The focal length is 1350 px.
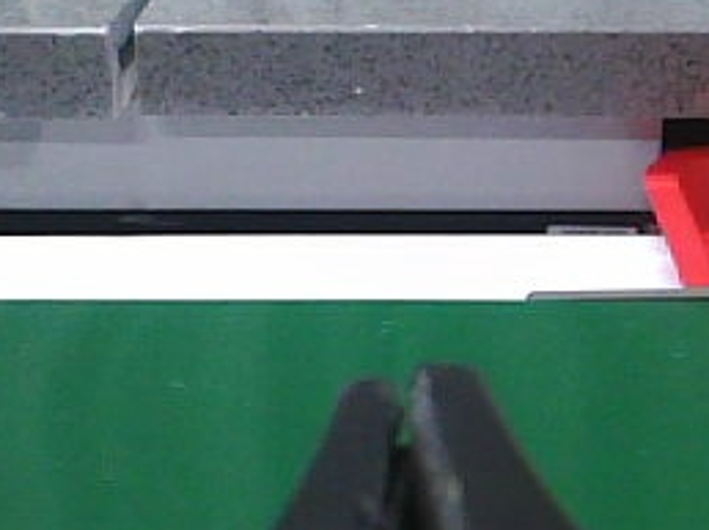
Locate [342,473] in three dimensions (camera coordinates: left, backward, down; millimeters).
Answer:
(1, -96, 14)

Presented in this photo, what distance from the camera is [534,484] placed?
0.093 meters

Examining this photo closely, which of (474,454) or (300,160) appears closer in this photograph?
(474,454)

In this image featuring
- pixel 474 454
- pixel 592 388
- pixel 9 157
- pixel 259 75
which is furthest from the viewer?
pixel 9 157

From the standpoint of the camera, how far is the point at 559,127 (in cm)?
55.3

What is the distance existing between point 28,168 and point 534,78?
219 mm

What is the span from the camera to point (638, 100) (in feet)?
1.753

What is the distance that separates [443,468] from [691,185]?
1.584 feet

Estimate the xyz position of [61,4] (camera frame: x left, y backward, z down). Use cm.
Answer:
(12.3, -56.5, -11.0)

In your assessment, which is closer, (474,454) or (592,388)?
(474,454)

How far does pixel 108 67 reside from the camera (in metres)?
0.540

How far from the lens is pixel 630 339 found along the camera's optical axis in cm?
37.2

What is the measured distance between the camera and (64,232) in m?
0.596

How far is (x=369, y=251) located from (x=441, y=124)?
0.061m

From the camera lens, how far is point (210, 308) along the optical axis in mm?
390

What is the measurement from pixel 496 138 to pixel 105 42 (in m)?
0.164

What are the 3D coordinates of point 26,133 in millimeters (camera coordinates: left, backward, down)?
(138, -570, -56)

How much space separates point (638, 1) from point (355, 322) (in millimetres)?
244

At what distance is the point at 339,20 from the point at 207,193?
100 mm

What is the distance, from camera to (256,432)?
0.340 m

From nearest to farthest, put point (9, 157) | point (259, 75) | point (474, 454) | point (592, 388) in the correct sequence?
point (474, 454) < point (592, 388) < point (259, 75) < point (9, 157)

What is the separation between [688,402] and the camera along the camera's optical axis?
1.139ft
